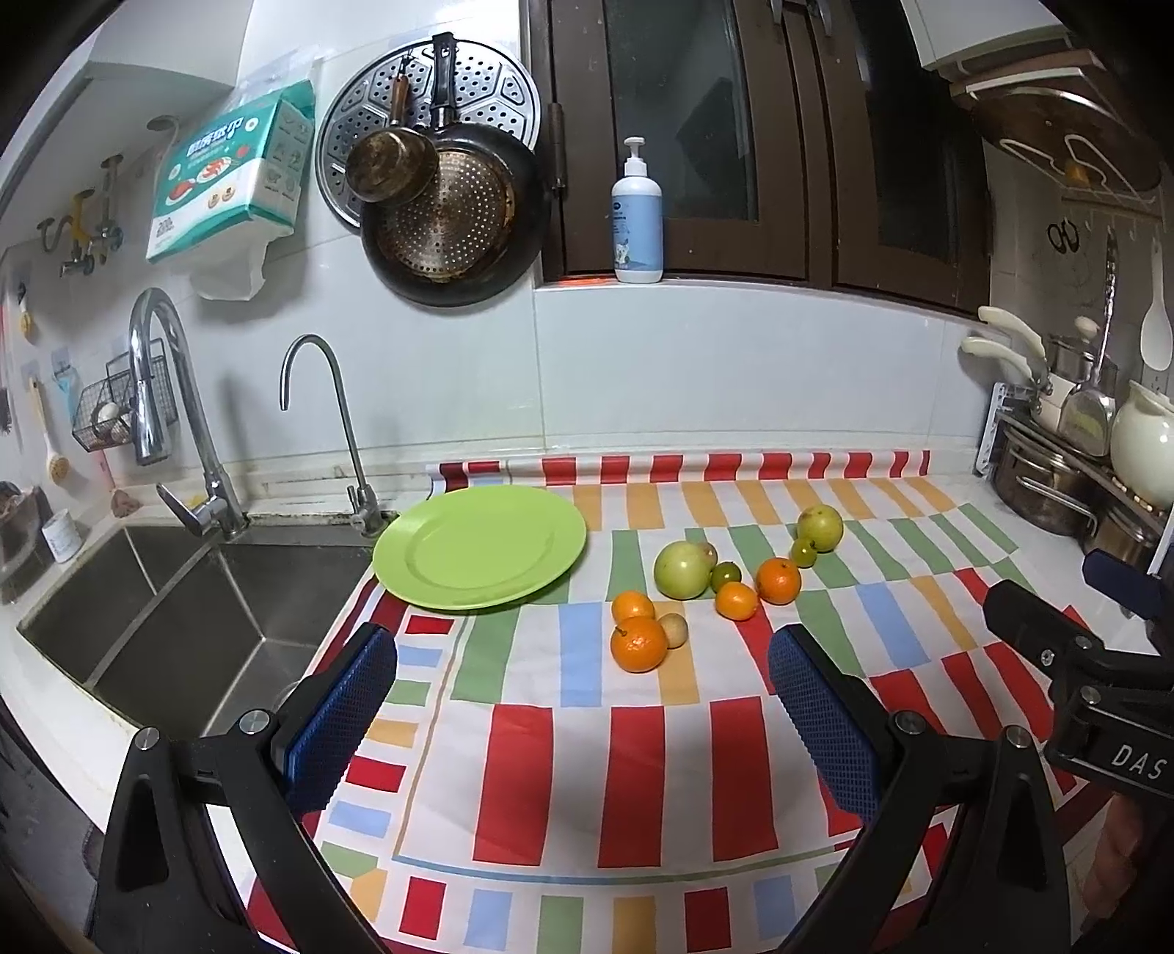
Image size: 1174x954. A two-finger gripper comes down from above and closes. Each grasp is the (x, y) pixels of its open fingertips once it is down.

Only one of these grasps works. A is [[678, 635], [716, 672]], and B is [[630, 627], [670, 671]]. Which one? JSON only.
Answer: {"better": "B", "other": "finger_hits_object"}

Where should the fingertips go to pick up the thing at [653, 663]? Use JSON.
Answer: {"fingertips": [[608, 636], [679, 659]]}

